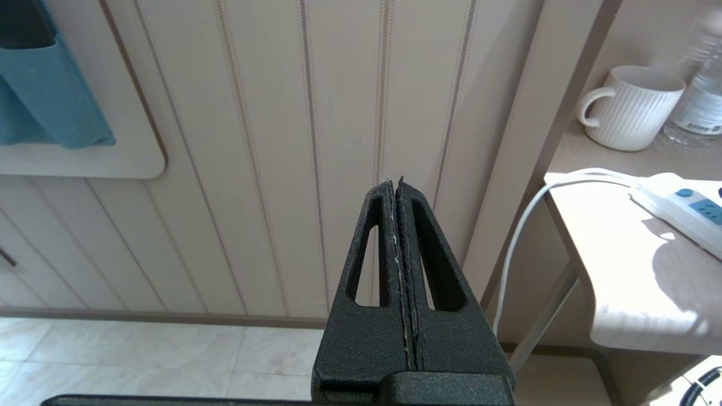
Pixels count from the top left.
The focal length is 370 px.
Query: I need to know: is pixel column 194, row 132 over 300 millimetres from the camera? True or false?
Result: True.
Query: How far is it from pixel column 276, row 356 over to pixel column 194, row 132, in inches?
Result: 26.7 inches.
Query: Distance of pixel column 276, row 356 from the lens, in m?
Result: 1.015 metres.
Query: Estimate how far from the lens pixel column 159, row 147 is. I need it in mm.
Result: 607 millimetres.
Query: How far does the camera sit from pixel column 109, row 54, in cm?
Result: 50.0 centimetres.
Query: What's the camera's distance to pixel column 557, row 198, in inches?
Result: 18.4 inches.
